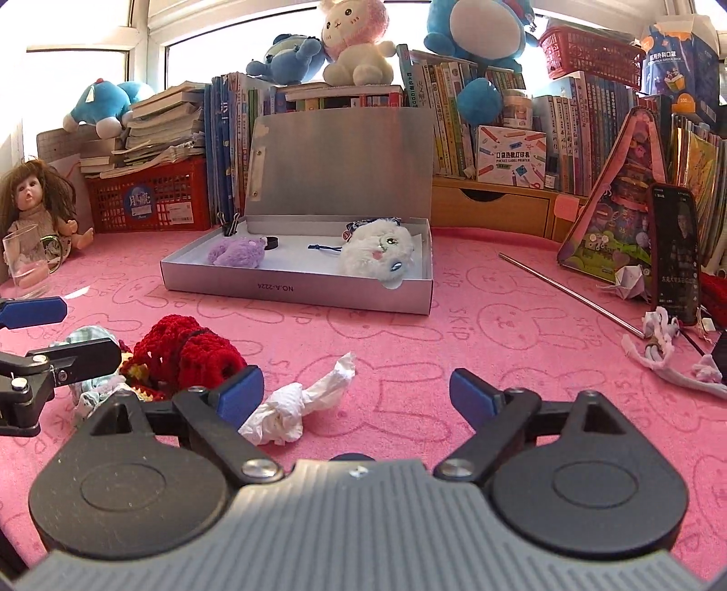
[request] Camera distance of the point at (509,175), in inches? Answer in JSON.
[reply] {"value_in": 19.1}
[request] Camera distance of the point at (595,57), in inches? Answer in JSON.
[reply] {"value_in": 15.1}
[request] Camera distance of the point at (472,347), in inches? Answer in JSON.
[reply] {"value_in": 10.2}
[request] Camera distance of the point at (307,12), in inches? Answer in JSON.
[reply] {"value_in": 23.3}
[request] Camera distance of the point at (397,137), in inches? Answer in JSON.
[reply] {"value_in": 19.2}
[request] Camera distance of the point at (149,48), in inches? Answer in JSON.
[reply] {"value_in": 25.7}
